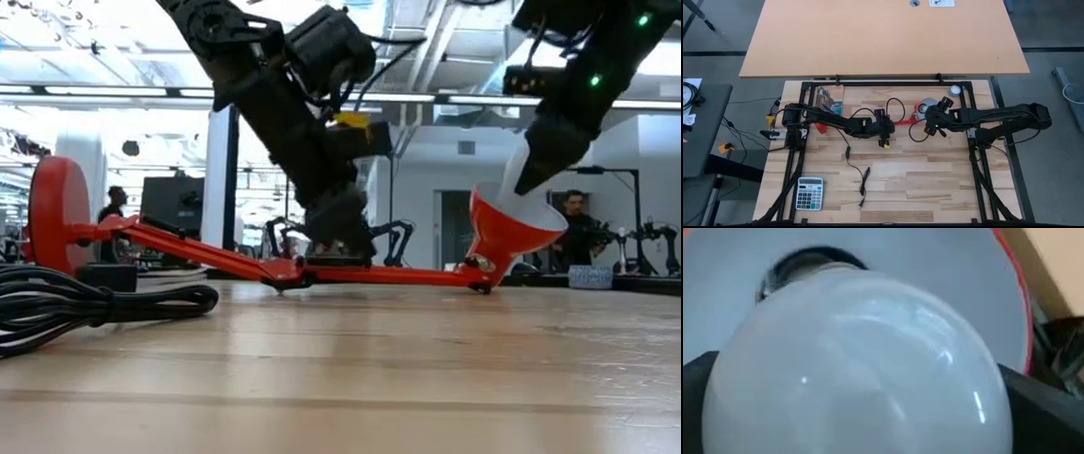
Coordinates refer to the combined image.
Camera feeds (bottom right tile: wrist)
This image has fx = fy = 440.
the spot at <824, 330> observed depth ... 76 mm
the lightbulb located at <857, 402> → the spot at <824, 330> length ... 13 mm
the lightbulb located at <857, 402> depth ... 74 mm
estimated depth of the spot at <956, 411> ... 78 mm
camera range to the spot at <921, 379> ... 77 mm
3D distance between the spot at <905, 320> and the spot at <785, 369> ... 23 mm
